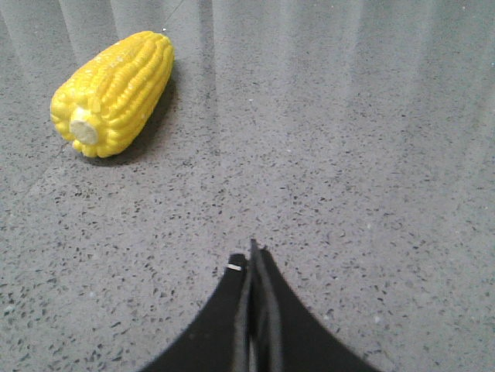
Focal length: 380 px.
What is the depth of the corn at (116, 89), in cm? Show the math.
Real span ≈ 5.0 cm
Edges: (90, 61), (146, 120)
Span in pixels = √((146 - 90)² + (120 - 61)²) = 81 px
Depth = focal length · real span / span in pixels = 380 · 5.0 / 81 = 23.5 cm
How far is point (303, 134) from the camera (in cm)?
27.1
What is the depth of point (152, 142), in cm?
26.1
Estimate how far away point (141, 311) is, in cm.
15.6
